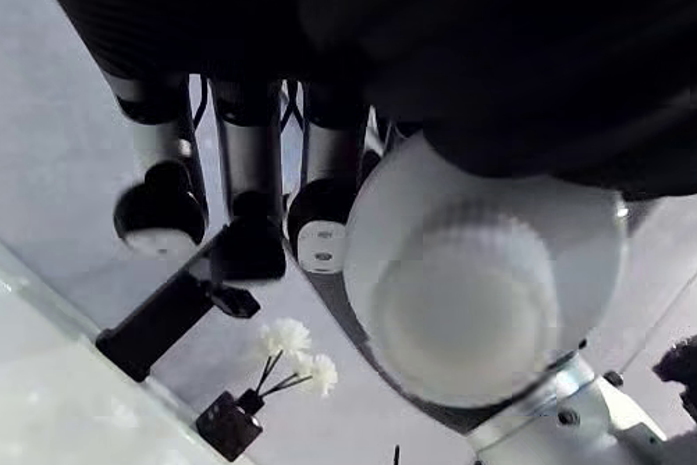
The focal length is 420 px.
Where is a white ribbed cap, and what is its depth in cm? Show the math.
Location: (465, 308)
Endpoints: (372, 305), (558, 305)
Size in the image = 558 − 372 = 186 px
Actual size ≈ 3.1 cm
Depth = focal length × actual size / size in the image = 420 × 3.1 / 186 = 7.0 cm
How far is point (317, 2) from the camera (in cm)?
4.7
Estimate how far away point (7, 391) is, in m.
0.245
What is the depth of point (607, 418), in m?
0.146
